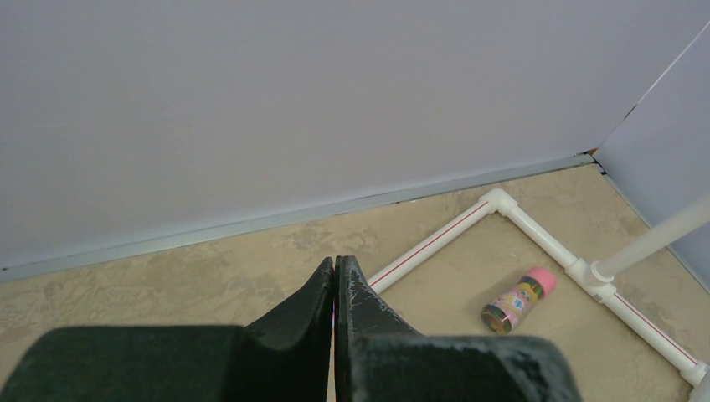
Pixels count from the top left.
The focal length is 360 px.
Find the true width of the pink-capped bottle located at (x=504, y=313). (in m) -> 0.036
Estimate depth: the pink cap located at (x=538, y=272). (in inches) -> 20.6
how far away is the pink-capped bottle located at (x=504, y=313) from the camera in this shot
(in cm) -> 47.2
